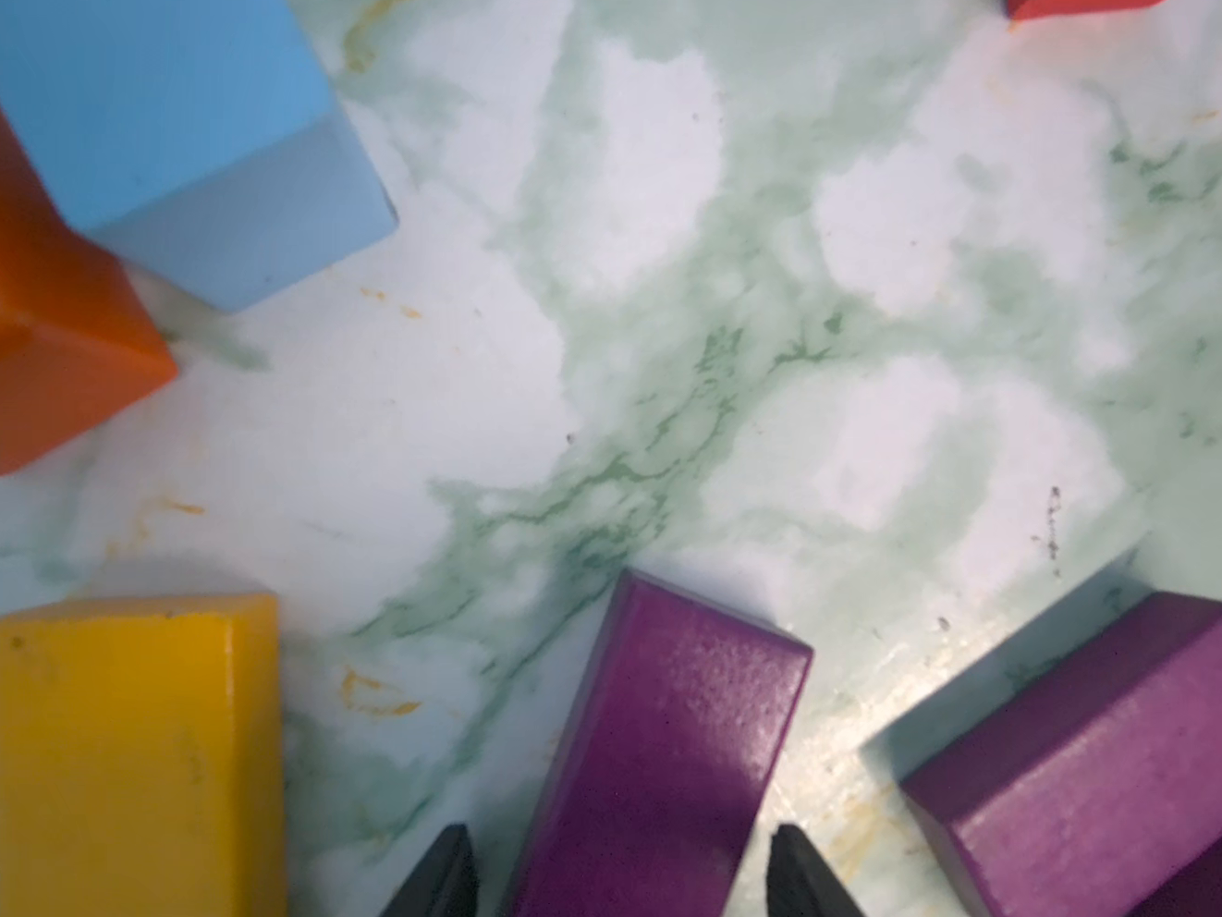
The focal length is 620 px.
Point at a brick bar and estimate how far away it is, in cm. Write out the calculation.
Pixel: (653, 753)
Endpoints: (545, 783), (744, 855)
Apparent size = sqrt((744 - 545)**2 + (855 - 783)**2) = 212 px
True size ~ 3.1 cm
Distance = focal length * true size / apparent size = 620 * 3.1 / 212 = 9.1 cm
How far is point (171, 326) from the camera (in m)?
0.092
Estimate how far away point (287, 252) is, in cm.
8.5
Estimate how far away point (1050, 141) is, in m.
0.109
